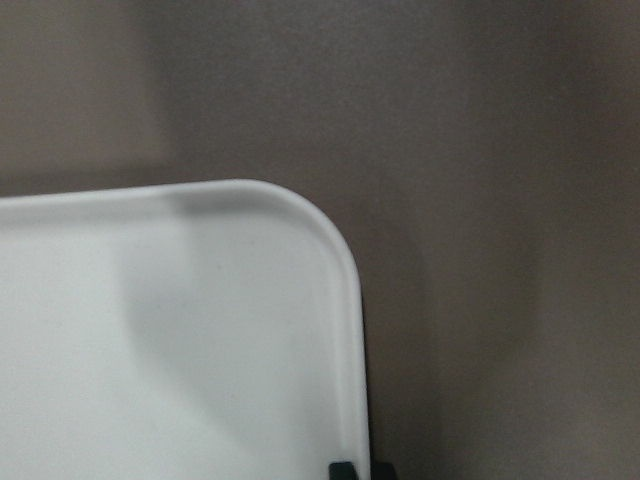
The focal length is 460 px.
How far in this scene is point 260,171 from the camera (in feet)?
0.48

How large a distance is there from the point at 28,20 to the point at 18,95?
0.02 m

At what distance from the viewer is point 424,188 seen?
142 mm

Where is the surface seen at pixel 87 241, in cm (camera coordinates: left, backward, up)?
(7.7, -15.3, -0.1)

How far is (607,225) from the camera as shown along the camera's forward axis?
13.7cm

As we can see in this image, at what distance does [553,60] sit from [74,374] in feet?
0.59

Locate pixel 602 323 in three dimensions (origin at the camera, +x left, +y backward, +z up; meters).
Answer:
(-0.086, -0.142, -0.026)

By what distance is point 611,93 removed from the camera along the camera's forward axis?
132mm

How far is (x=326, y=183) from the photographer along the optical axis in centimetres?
14.4

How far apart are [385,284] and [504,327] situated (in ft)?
0.13

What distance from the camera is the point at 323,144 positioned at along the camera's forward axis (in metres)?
0.14

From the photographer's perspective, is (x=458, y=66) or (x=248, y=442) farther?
(x=248, y=442)

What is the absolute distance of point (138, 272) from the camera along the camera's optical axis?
153mm

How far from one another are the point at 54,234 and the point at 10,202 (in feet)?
0.06

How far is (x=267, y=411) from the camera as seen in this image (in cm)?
15.6

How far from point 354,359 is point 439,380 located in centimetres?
2.8

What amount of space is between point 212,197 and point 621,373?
14.0 cm

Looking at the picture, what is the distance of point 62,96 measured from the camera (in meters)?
0.15

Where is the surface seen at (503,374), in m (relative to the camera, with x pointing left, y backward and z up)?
(-0.058, -0.147, -0.043)

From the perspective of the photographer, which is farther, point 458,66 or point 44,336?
point 44,336
